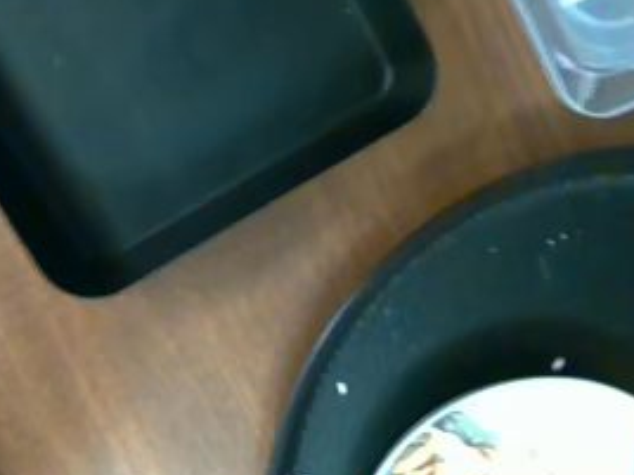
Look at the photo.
Operator: I'd like the distance from the camera to the spot at [62, 457]. In inches, please.
Robot: About 14.3 inches
Operator: Report the depth value at the spot at [166, 324]. In inches, please.
Robot: About 14.2 inches
Operator: What's the range from the camera to the spot at [469, 306] in inches?
Robot: About 14.9 inches
Operator: I want to know how far the spot at [564, 379] is from the camera. In inches, please.
Robot: About 15.0 inches
Operator: So how far away from us is the spot at [10, 320] in this picture in inches?
Robot: About 13.7 inches
Operator: How far does the spot at [79, 171] lie from the point of view of this shot in inches?
Robot: About 13.4 inches
Operator: Determine the distance from the spot at [10, 320] to the spot at [79, 171]. In inches, please.
Robot: About 3.0 inches
Operator: How much distance separates the camera from the spot at [199, 5] in inches?
Robot: About 13.2 inches
